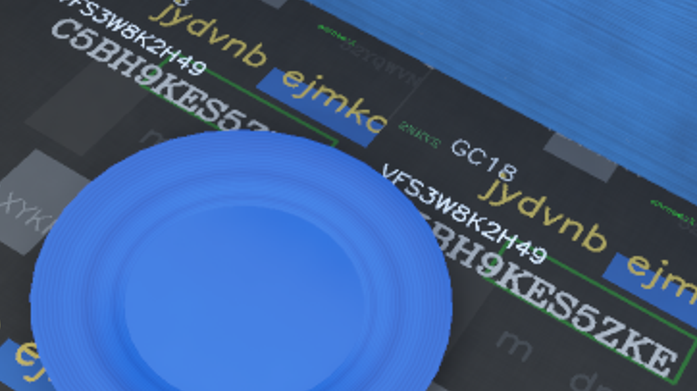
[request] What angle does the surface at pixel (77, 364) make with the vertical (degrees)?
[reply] 78 deg
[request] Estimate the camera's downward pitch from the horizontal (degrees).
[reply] 52 deg
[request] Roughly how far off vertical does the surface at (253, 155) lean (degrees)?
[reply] 78 deg
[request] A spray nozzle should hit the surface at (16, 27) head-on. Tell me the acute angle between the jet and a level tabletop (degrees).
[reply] 90 deg
